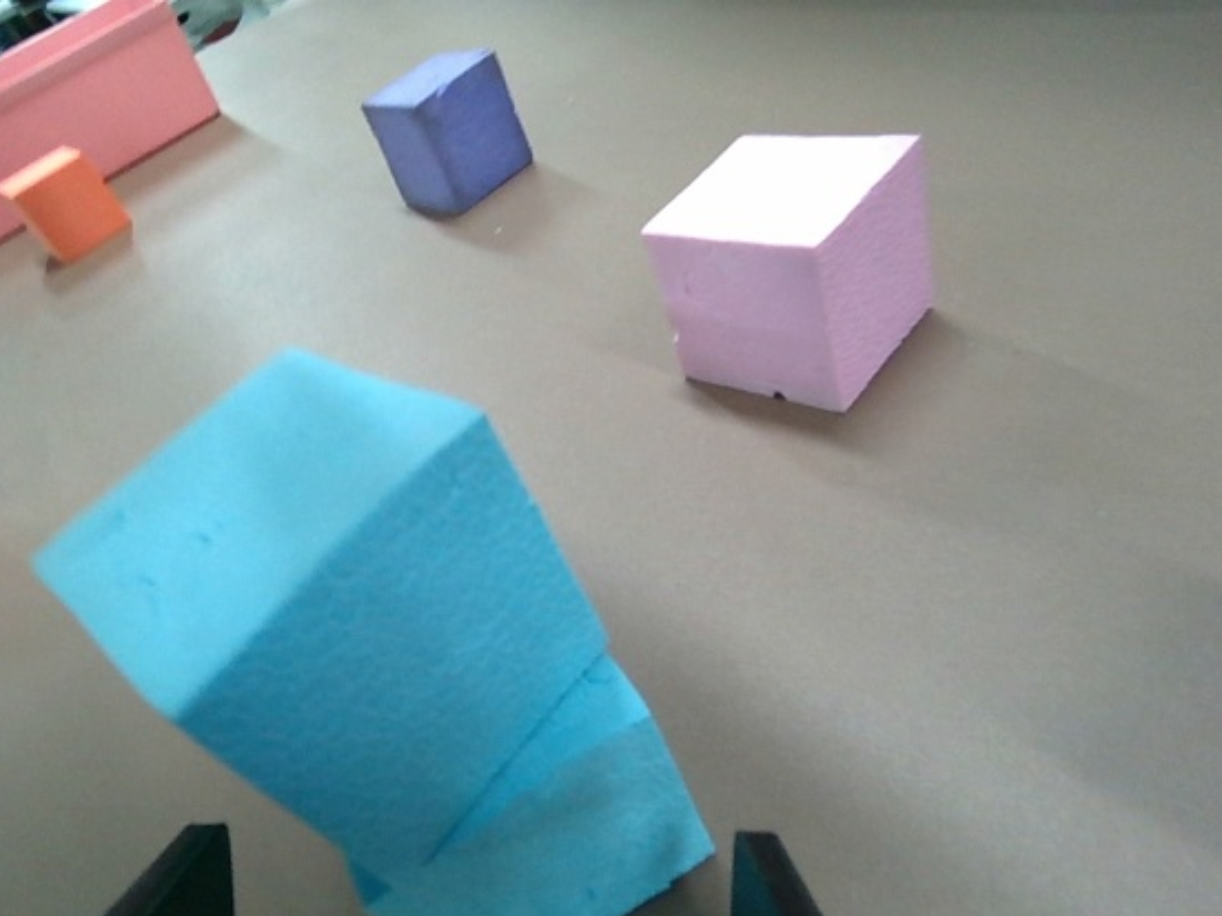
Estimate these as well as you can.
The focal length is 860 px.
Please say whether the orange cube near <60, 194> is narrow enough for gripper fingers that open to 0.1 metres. yes
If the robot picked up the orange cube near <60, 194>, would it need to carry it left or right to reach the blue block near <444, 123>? right
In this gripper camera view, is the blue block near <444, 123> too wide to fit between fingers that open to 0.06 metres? yes
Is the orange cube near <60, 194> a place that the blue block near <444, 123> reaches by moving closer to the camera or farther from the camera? farther
